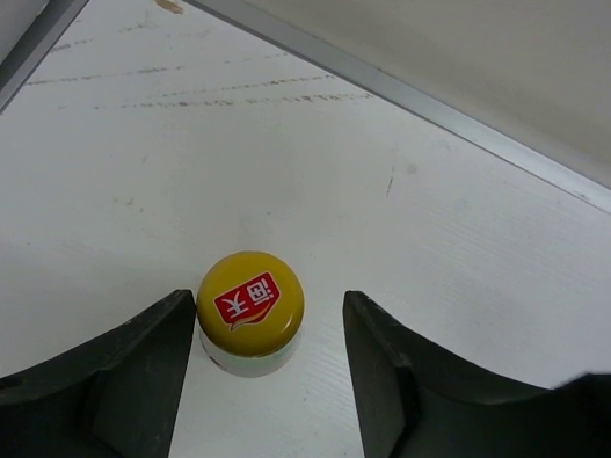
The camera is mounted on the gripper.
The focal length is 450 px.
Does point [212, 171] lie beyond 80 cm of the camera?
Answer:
no
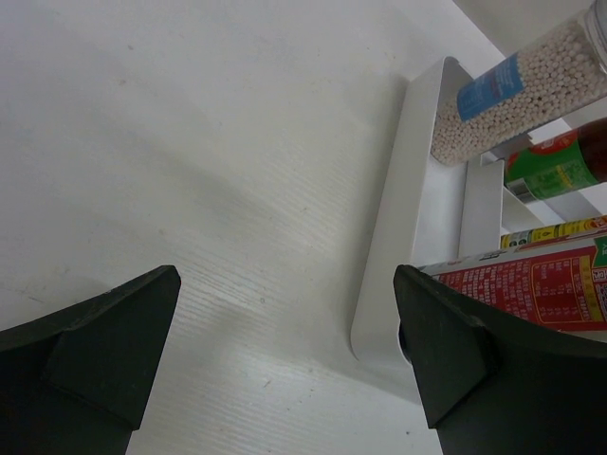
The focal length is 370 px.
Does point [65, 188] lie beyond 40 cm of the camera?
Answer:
no
